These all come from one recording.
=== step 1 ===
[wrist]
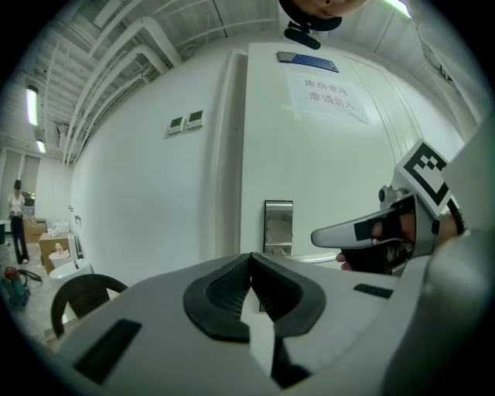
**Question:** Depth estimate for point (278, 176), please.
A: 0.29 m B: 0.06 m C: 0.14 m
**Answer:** A

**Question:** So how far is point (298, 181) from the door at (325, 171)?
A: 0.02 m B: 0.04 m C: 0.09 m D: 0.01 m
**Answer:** C

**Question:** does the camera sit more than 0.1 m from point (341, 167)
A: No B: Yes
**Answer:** B

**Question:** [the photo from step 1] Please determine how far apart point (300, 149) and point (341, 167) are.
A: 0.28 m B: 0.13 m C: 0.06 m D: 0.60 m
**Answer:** B

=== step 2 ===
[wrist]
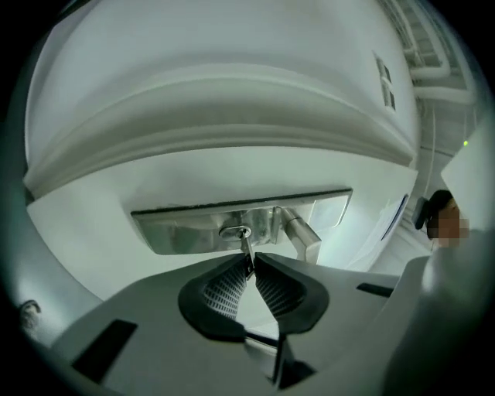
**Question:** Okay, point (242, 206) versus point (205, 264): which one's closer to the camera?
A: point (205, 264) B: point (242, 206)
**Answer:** A

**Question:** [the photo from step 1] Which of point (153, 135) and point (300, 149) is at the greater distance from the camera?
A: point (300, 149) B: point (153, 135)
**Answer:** B

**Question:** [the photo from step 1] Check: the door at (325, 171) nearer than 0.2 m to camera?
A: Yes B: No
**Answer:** B

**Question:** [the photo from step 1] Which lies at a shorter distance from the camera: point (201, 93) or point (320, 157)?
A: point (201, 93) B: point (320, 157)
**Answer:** B

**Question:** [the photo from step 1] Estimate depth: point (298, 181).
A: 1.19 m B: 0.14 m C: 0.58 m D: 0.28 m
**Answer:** D

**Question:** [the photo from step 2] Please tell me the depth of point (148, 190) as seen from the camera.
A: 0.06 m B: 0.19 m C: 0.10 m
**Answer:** C

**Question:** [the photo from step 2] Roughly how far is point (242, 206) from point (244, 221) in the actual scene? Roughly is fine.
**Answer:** 0.02 m

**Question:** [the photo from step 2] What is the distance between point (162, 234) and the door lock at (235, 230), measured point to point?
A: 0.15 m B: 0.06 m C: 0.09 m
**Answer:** C

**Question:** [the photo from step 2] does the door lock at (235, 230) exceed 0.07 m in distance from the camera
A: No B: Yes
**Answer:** B

